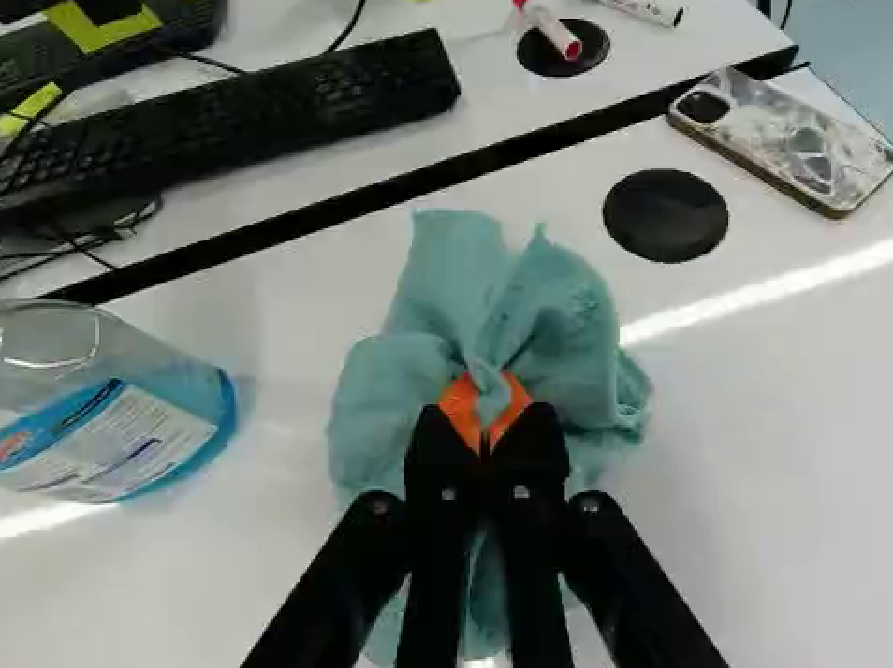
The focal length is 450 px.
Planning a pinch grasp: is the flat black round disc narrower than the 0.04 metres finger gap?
nope
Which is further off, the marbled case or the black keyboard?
the black keyboard
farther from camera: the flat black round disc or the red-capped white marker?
the red-capped white marker
